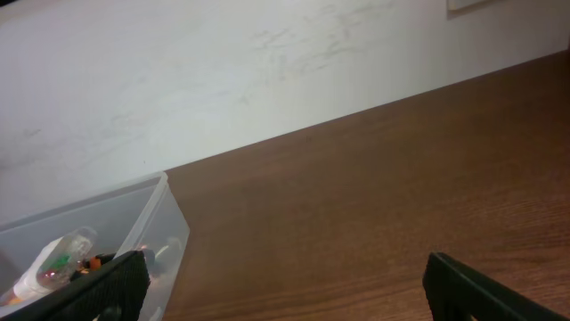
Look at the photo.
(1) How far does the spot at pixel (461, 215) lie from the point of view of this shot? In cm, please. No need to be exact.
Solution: Maybe 30 cm.
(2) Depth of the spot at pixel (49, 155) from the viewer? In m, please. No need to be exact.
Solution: Close to 0.65 m.
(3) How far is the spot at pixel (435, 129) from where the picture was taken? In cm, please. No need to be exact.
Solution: Close to 46 cm.
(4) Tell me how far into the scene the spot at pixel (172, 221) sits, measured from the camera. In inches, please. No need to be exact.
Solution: I'd estimate 15 in.
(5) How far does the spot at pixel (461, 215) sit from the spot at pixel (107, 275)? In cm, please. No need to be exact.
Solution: approx 33 cm
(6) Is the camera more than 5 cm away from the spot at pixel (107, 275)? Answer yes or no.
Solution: yes
